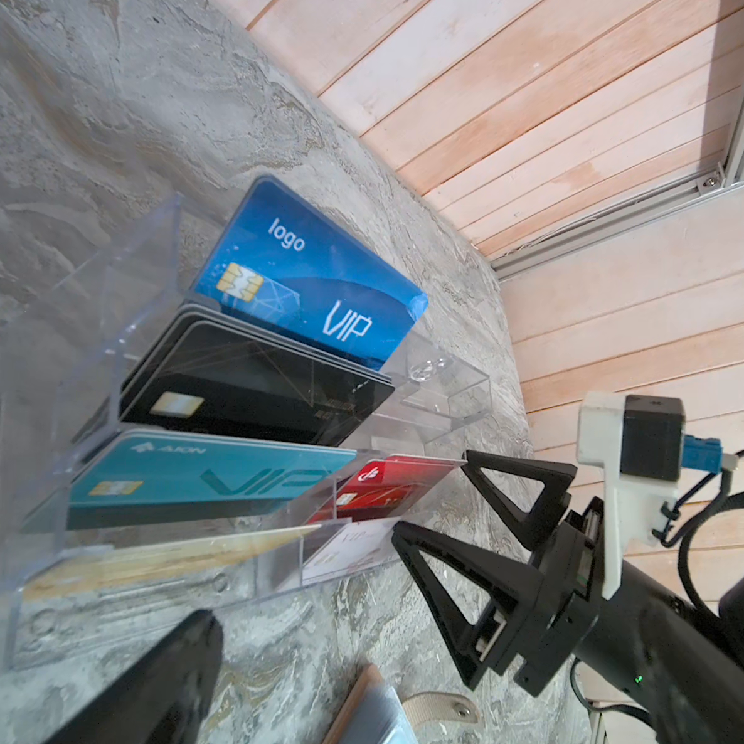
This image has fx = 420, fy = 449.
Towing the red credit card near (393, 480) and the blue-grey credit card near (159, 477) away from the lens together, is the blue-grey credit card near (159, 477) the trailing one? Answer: yes
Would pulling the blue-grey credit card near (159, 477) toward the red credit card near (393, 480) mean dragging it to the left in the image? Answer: no
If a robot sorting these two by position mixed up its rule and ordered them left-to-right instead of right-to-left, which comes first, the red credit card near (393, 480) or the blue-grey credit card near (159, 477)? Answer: the blue-grey credit card
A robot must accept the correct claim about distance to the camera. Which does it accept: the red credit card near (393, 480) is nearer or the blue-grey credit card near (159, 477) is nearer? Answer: the blue-grey credit card is nearer
